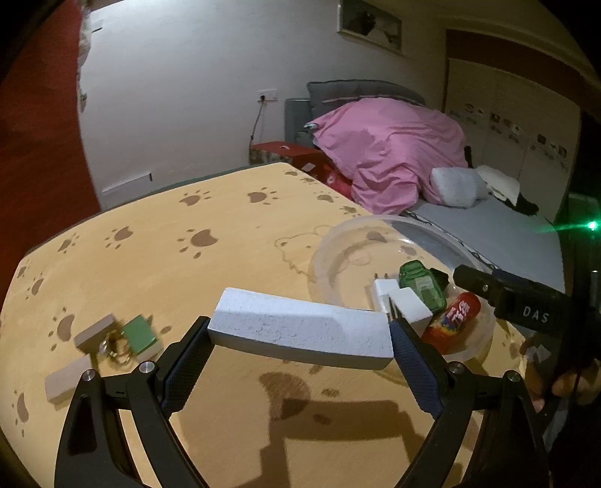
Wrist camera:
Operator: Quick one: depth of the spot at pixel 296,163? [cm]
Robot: approx. 134 cm
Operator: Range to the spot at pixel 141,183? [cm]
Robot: approx. 130 cm
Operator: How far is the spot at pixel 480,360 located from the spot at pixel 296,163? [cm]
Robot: approx. 136 cm
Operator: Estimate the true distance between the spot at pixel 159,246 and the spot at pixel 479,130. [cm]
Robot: approx. 400 cm
